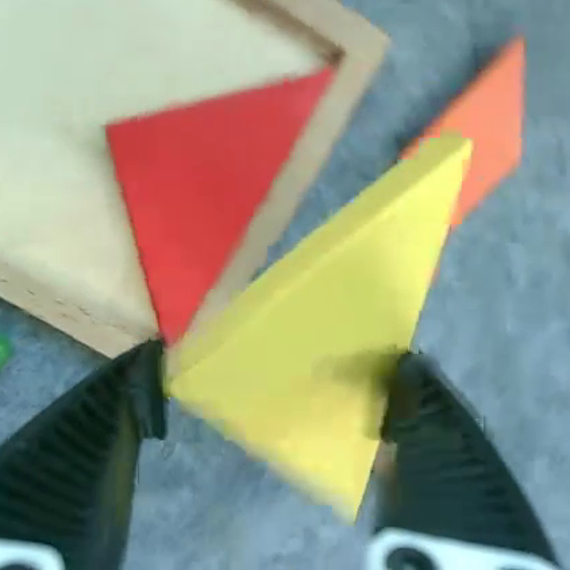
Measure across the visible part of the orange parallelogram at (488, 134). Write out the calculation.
Physical size: about 2.7 cm
Opposite edges: (452, 100), (518, 163)
Size in the image = sqrt((518 - 452)^2 + (163 - 100)^2) = 91 px
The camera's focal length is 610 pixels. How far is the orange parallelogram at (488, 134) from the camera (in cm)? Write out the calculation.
Distance = focal length * physical size / size in the image = 610 * 2.7 / 91 = 18.1 cm
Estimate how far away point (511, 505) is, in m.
0.082
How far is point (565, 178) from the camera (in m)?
0.192
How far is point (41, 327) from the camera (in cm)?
18.6
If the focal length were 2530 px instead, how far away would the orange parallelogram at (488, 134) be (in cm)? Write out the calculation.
Distance = focal length * physical size / size in the image = 2530 * 2.7 / 91 = 75.1 cm
